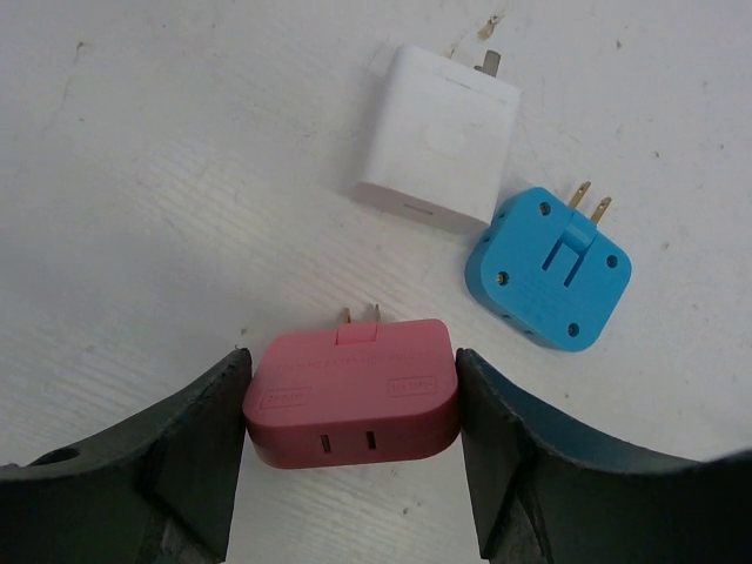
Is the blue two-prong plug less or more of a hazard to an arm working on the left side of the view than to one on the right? Less
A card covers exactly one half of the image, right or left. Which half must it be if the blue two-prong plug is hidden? Right
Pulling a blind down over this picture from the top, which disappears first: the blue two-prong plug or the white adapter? The white adapter
